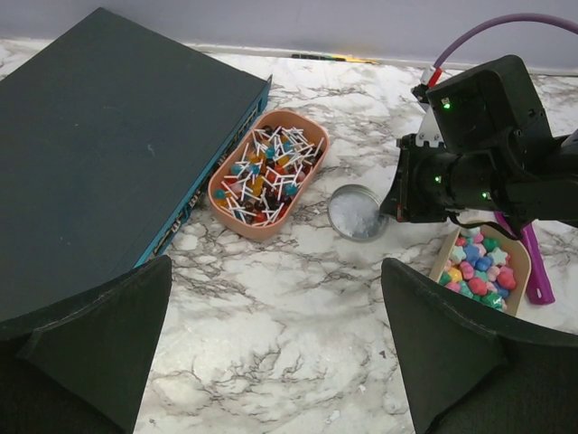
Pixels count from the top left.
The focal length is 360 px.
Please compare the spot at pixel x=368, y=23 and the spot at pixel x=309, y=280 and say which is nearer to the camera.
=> The spot at pixel x=309, y=280
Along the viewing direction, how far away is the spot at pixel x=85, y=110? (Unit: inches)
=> 17.6 inches
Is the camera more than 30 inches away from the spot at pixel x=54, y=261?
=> Nope
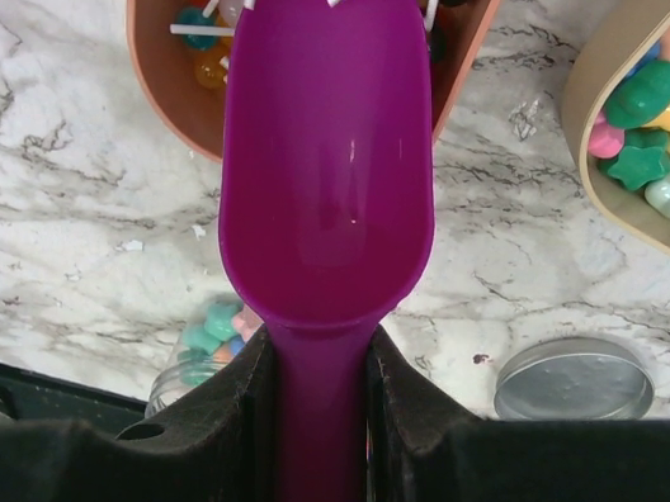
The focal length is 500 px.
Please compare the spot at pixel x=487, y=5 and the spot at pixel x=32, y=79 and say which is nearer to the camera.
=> The spot at pixel x=487, y=5
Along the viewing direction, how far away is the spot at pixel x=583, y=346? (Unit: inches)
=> 10.4 inches
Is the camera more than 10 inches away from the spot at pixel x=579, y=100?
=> Nope
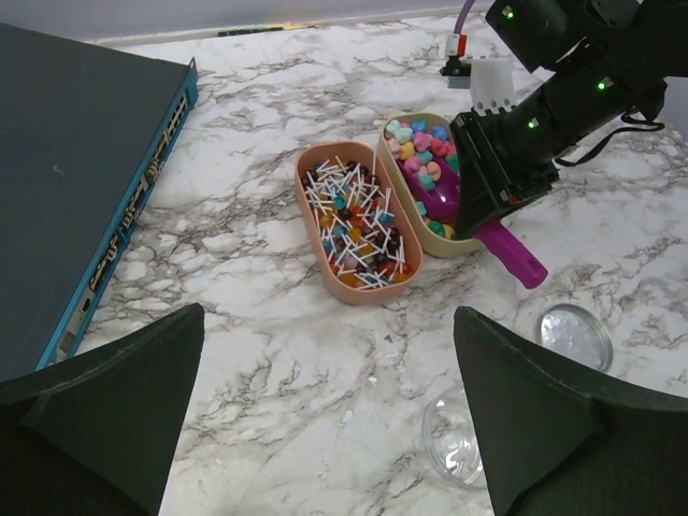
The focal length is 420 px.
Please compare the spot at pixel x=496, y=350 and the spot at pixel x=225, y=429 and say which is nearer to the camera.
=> The spot at pixel x=496, y=350
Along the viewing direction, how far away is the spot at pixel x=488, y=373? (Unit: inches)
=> 4.5 inches
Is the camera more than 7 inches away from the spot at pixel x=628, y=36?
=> Yep
